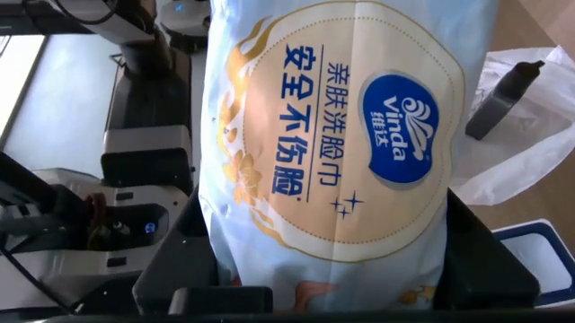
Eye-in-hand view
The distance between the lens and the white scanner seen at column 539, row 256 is 388 millimetres.
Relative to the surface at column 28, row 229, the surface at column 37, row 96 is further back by 1309 millimetres.
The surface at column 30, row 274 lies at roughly 389 millimetres from the camera.
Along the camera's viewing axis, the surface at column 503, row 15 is 649 millimetres out.
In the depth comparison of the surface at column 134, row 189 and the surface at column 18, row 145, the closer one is the surface at column 134, row 189.
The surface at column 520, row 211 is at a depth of 431 millimetres.
